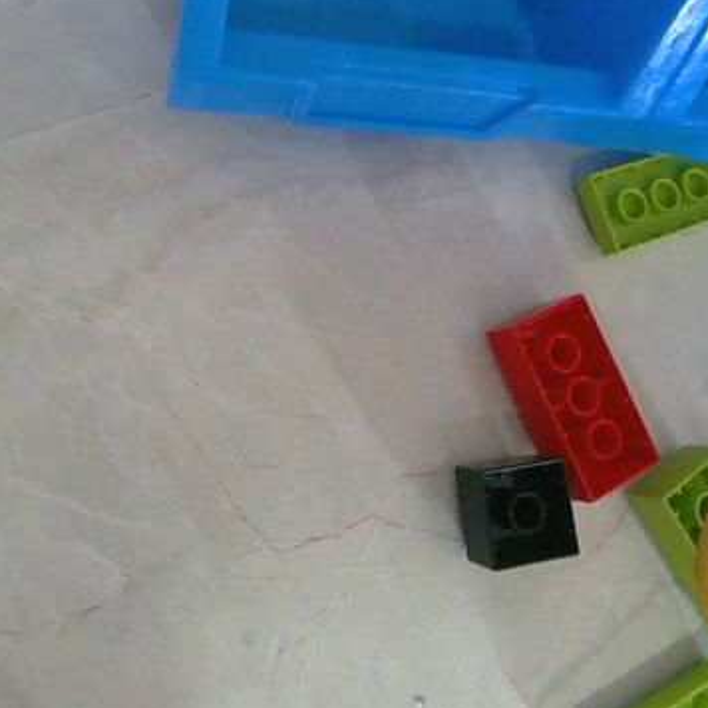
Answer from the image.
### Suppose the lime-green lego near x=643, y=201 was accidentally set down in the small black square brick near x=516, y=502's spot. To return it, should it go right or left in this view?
Right.

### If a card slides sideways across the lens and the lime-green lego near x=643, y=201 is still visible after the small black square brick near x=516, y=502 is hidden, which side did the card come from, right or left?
Left.

